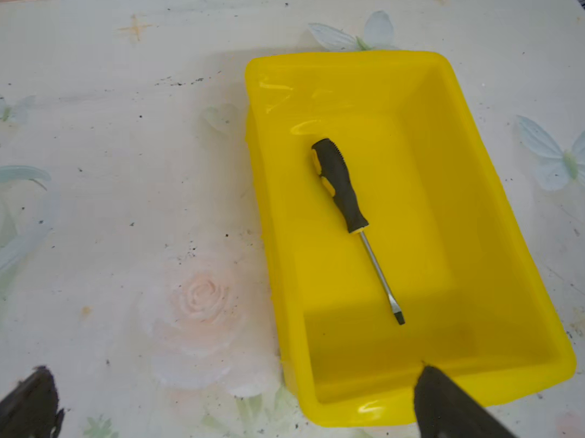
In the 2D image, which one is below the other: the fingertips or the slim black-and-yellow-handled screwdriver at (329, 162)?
The fingertips.

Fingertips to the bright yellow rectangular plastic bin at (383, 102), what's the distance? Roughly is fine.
32 centimeters.

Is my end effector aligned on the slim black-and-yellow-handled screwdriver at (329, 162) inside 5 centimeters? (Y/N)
N.

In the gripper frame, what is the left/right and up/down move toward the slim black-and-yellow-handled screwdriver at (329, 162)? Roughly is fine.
Right: 8 centimeters / down: 4 centimeters.

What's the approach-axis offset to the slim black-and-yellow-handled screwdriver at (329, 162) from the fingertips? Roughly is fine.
23 centimeters.

